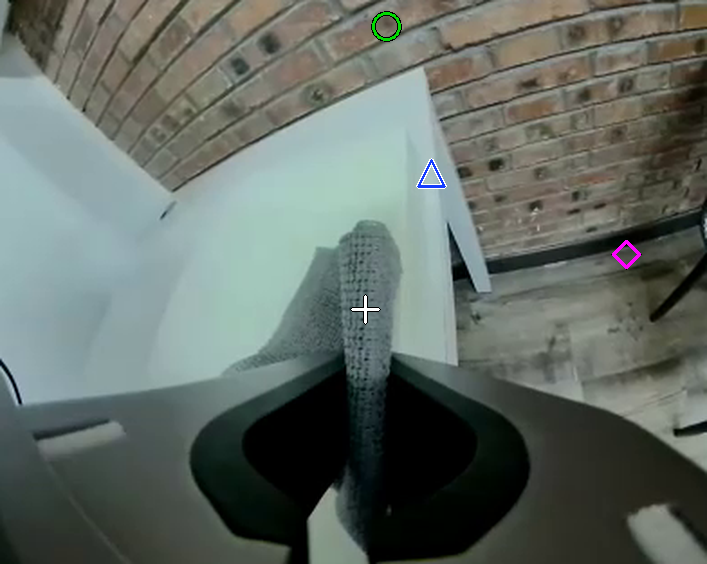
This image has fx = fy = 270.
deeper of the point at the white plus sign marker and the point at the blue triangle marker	the point at the blue triangle marker
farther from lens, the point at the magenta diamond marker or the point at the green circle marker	the point at the magenta diamond marker
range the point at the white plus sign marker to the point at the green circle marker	43.6 cm
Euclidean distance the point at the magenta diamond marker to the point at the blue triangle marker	94.0 cm
